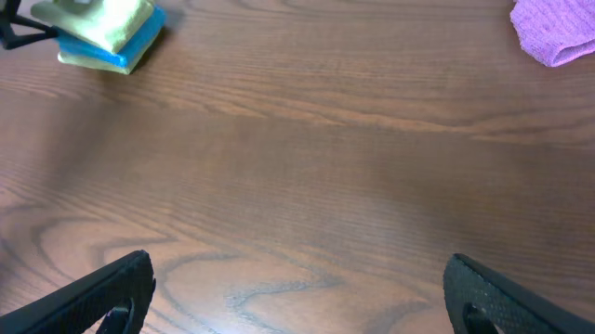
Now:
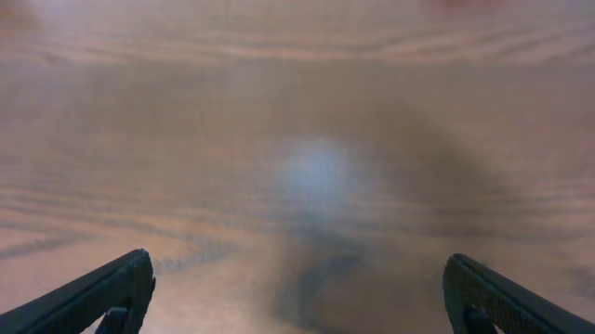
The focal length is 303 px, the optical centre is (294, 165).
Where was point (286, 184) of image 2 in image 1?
[380, 239]
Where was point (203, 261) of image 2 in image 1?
[320, 286]
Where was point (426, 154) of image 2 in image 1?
[496, 231]
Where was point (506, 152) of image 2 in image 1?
[571, 240]
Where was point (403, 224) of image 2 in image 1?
hidden
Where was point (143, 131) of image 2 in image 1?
[277, 180]
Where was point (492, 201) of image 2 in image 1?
[547, 282]
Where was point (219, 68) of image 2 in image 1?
[332, 130]
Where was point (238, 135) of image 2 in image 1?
[346, 194]
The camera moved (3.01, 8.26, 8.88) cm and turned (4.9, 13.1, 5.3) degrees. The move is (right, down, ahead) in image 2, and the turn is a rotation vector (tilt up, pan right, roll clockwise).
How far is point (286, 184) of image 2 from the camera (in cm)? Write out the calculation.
Same point in image 1: (380, 239)
Lens distortion: small
Corrected for the turn = (380, 239) rotated by (-4.9, -13.1, -5.3) degrees = (317, 259)
Shift in y = 259 - 184 = 75 px
Pixels from centre = 259 - 165 = 94 px
Depth = (focal length * move down - pixels from centre * move ahead) / shift = (303 * 8.26 - 94 * 8.88) / 75 = (2502.78 - 834.72) / 75 = 1668.06 / 75 = 22.2 cm
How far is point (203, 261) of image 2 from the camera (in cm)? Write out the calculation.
Same point in image 1: (320, 286)
Lens distortion: small
Corrected for the turn = (320, 286) rotated by (-4.9, -13.1, -5.3) degrees = (263, 318)
Shift in x = 263 - 203 = 60 px
Pixels from centre = 263 - 294 = -31 px
Depth = (focal length * move right - pixels from centre * move ahead) / shift = (303 * 3.01 - (-31) * 8.88) / 60 = (912.03 - (-275.28)) / 60 = 1187.31 / 60 = 19.8 cm
